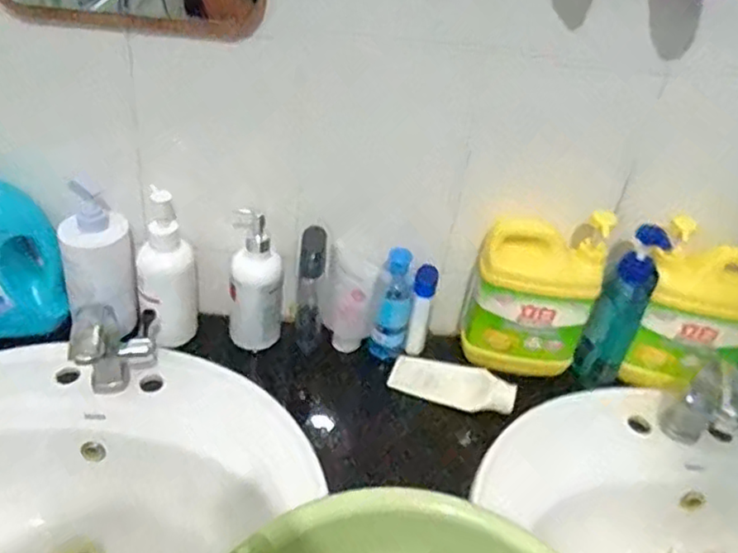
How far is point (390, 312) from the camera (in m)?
0.816
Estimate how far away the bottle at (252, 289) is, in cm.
83.2
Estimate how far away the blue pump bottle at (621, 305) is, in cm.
80.0
